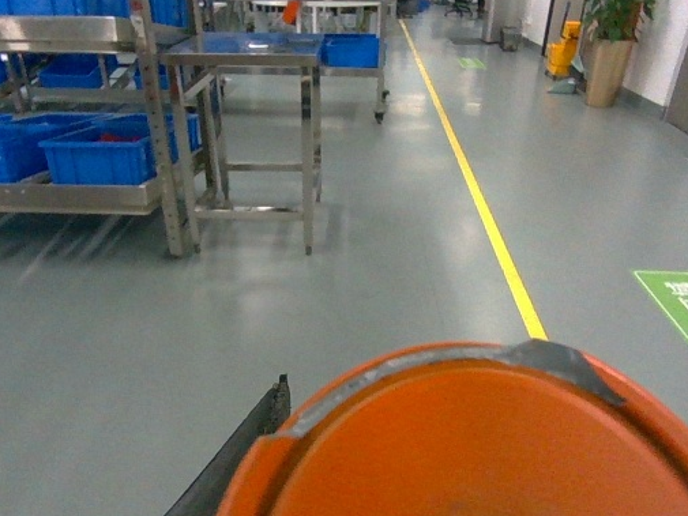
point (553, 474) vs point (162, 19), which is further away Point (162, 19).
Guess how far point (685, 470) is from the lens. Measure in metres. ~0.08 metres.
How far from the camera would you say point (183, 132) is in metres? ~2.04 metres.
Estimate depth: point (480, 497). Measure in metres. ~0.08 metres.
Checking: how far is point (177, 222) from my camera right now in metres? ~2.16 metres.
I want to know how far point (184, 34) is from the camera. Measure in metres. ~2.27 metres.
